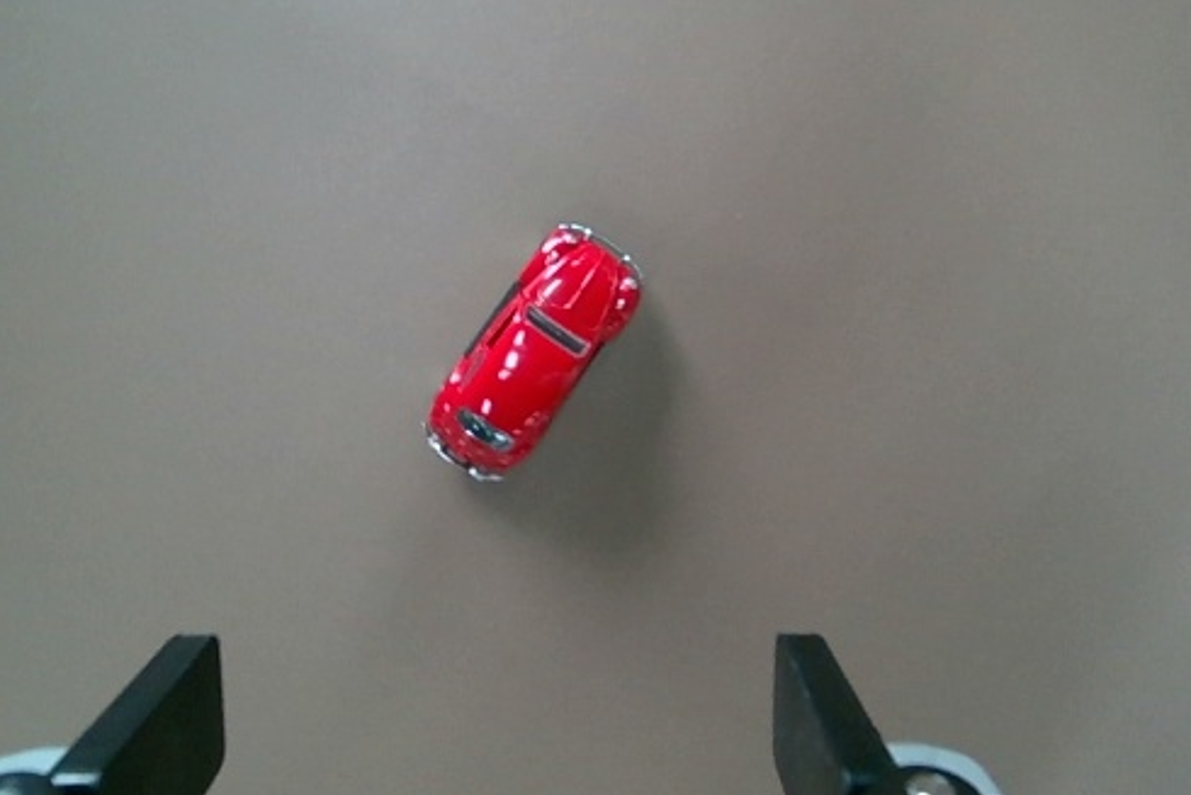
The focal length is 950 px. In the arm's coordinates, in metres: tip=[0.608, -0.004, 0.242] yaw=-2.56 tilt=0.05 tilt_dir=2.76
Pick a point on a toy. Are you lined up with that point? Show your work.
Toy: at (533, 346)
Going straight down, the gripper lands at: (518, 393)
Gap right in the image ≈ 0.006 m
Gap up in the image ≈ 0.018 m
Image right, in the arm's axes = (cos(yaw), sin(yaw)) = (cos(-2.56), sin(-2.56)) = (-0.836, -0.549)
Image up, in the arm's axes = (-sin(yaw), cos(yaw)) = (0.549, -0.836)
Move = gap right * image right + gap up * image up = 0.006 * (-0.836, -0.549) + 0.018 * (0.549, -0.836) = (0.005, -0.018) m
Goal = tip + move = (0.608, -0.004) + (0.005, -0.018) = (0.613, -0.022) m
Distance to move = sqrt(0.005^2 + (-0.018)^2) = 0.019 m
Lined up (within 0.02 m)? 0.019 < 0.02, so yes
